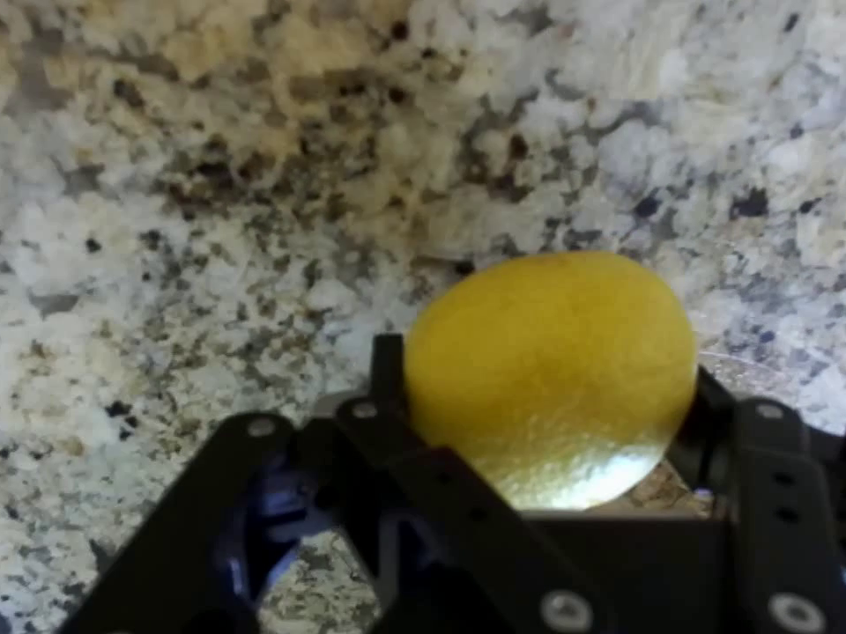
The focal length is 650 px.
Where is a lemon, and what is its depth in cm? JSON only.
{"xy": [548, 361], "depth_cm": 11.8}
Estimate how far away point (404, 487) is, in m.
0.094
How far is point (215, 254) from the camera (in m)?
0.179
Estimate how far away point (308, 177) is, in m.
0.168
